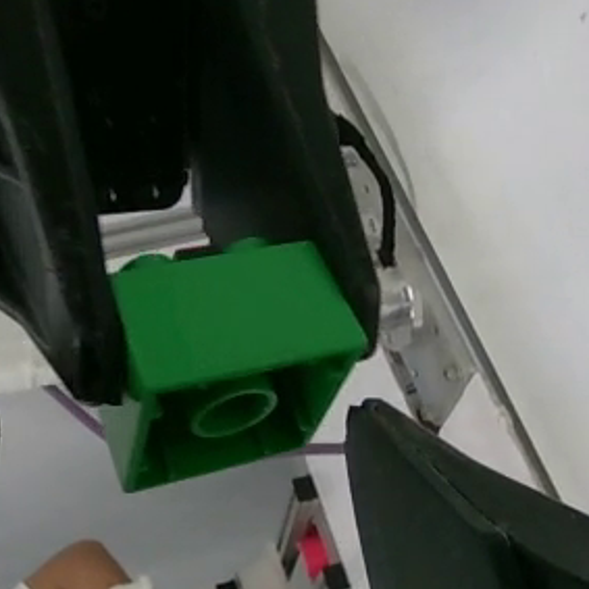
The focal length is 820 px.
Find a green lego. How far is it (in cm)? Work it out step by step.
Pixel: (244, 338)
Opposite edges: (130, 376), (357, 322)
Span in the image = √((357 − 130)² + (376 − 322)²) = 233 px
Real span ≈ 3.2 cm
Depth = focal length × real span / span in the image = 820 × 3.2 / 233 = 11.3 cm
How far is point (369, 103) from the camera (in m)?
0.57
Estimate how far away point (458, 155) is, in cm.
46.1
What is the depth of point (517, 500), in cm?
9.3
